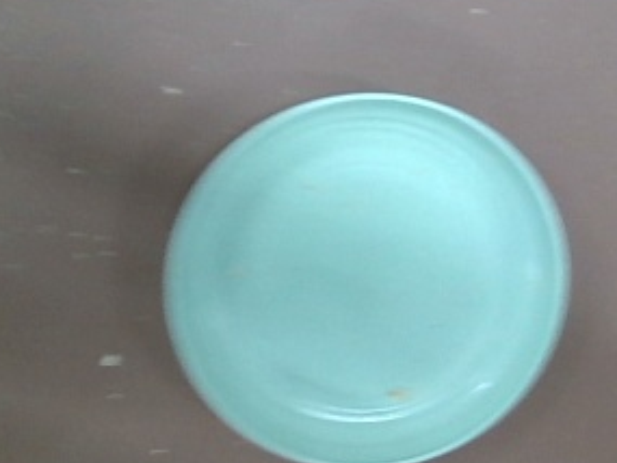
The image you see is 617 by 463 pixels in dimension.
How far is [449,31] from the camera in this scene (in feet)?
1.355

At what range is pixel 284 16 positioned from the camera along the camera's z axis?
409 millimetres

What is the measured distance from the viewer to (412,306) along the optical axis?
44.5 cm

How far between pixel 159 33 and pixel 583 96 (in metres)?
0.217

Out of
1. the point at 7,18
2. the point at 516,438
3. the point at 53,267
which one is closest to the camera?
the point at 7,18

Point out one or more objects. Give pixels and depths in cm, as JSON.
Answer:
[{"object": "pale green plate", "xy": [366, 280], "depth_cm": 44.1}]

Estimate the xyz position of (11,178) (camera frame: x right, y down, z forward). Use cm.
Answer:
(-14.8, -2.7, 42.6)

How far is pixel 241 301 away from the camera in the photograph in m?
0.441

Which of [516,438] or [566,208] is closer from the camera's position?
[566,208]

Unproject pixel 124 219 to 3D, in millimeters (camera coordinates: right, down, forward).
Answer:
(-93, -6, 434)

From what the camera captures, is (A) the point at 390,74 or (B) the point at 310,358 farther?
(B) the point at 310,358

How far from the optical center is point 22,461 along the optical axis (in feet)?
1.534

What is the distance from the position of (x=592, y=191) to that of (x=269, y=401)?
0.204 m

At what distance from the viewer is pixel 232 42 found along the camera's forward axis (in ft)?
1.351

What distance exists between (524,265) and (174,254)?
0.180 m

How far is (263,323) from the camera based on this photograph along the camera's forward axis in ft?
1.460

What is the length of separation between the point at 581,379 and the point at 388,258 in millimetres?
133

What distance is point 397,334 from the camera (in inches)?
17.69
